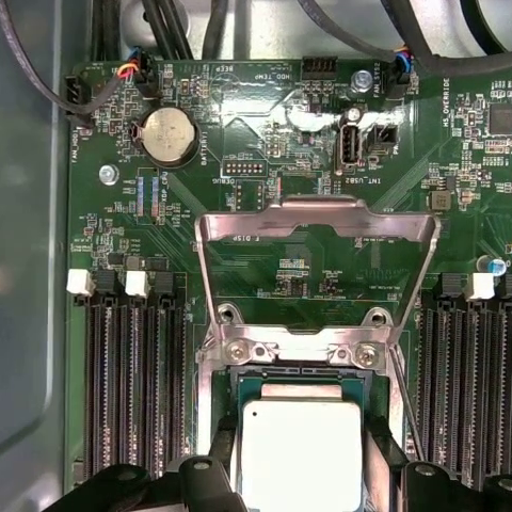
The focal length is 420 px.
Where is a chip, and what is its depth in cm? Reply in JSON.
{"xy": [505, 114], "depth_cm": 15.1}
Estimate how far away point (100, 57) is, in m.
0.173
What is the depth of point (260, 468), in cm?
14.7
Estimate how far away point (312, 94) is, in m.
0.156
